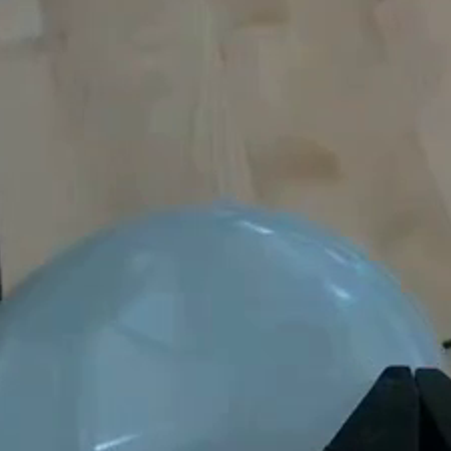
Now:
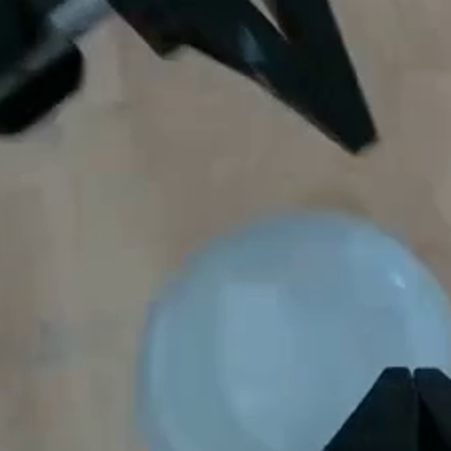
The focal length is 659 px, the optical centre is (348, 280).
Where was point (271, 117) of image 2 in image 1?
[228, 54]
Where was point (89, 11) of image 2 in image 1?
moved
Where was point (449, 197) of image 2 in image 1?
[446, 153]
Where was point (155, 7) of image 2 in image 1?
moved
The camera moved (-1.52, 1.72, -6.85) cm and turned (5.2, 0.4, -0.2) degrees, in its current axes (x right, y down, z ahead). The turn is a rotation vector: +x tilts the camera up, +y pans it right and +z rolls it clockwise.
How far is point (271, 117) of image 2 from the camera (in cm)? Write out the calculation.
Same point in image 1: (228, 54)
Lens distortion: small
With the camera's turn undone = (228, 54) rotated by (-5.2, -0.4, 0.2) degrees = (227, 118)
Parallax in x = 227 - 271 = -44 px
Pixels from centre = 227 - 348 = -121 px
Depth = (focal length · move right - pixels from centre · move ahead) / parallax = (659 · (-1.52) - (-121) · (-6.85)) / (-44) = (-1001.68 - 828.85) / (-44) = -1830.53 / (-44) = 41.6 cm
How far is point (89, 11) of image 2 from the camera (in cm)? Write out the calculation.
Same point in image 1: it moved, so can't triangulate
Estimated depth ≈ 18.8 cm
